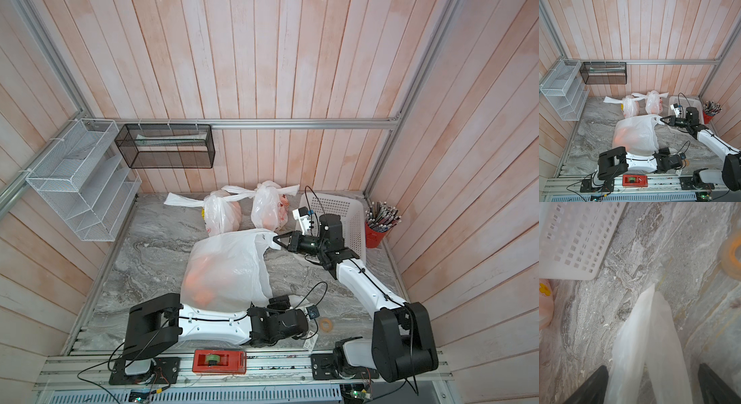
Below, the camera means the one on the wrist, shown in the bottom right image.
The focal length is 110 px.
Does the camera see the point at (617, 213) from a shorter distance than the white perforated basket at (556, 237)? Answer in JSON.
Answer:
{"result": false}
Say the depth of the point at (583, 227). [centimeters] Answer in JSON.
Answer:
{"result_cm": 17.8}
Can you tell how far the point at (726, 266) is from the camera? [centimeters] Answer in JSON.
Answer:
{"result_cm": 10.8}
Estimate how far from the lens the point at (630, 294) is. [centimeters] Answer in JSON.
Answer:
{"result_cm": 18.2}
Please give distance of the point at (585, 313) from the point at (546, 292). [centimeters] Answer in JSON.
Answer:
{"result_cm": 16.5}
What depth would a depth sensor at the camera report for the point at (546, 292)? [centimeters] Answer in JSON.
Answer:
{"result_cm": 33.1}
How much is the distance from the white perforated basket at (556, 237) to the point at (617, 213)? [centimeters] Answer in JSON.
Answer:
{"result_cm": 10.9}
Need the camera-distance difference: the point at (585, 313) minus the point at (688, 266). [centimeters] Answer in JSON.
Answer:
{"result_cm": 11.5}
